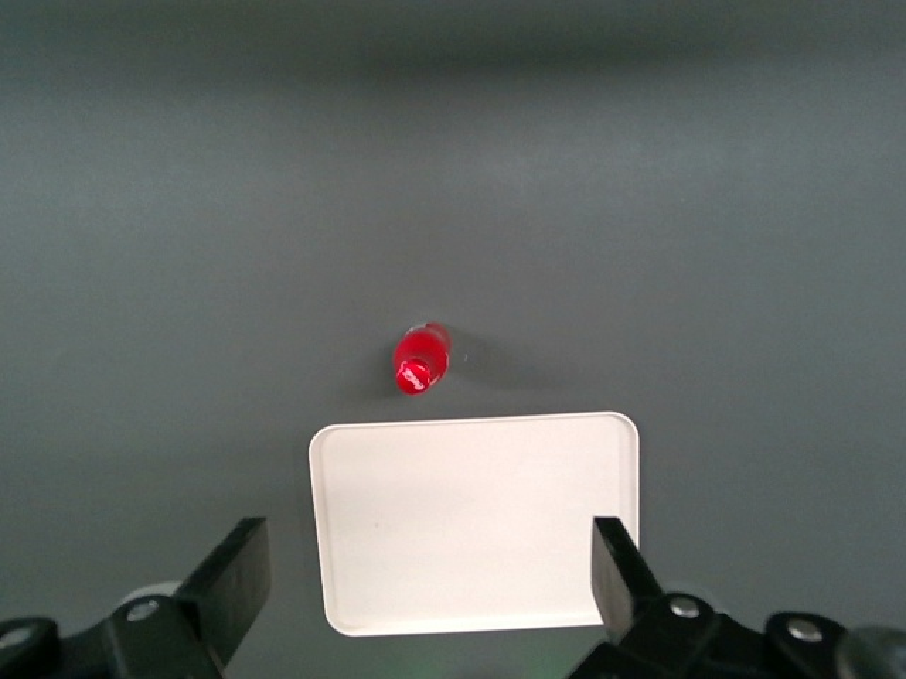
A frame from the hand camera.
[INFO] the coke bottle @ <422, 360> ahead of fingertips along the gripper's pointing direction (millimeters): 319
